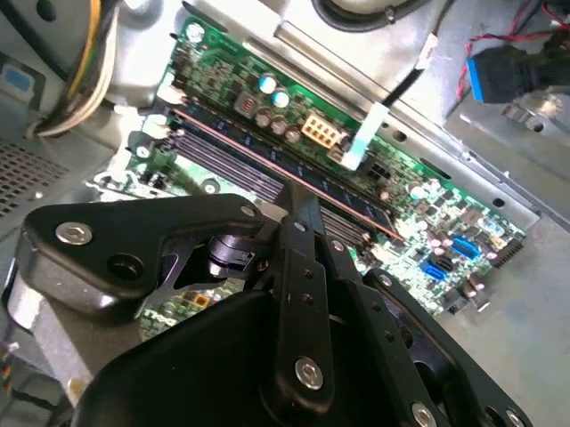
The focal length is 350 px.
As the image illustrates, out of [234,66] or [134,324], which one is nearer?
[134,324]

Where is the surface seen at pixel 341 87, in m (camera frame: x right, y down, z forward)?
(0.032, -0.070, 0.196)

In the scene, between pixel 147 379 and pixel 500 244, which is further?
pixel 500 244

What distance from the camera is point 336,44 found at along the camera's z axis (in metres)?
0.190

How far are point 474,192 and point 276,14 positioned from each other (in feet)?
0.528

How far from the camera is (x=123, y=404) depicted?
51mm

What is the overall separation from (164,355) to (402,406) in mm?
43

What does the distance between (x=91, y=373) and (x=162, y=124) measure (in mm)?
151

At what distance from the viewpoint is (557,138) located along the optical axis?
130 millimetres

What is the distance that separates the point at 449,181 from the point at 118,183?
7.72 inches

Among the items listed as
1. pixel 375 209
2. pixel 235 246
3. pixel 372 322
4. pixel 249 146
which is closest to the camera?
pixel 372 322

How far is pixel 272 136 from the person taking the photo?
19.4cm

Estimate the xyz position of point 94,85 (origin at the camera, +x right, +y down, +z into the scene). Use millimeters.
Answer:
(-102, -69, 188)

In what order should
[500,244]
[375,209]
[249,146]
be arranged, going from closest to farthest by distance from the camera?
1. [249,146]
2. [375,209]
3. [500,244]

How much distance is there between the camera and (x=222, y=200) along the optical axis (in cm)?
11.1

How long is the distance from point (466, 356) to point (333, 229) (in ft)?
0.439

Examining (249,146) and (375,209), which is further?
(375,209)

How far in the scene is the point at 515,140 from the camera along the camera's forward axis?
0.488 ft

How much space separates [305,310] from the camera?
7.8 centimetres

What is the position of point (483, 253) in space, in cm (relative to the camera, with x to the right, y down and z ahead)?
(13.5, 2.8, 23.8)

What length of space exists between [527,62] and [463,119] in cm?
5.4

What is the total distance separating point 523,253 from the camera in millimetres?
231

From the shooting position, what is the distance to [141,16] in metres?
0.181
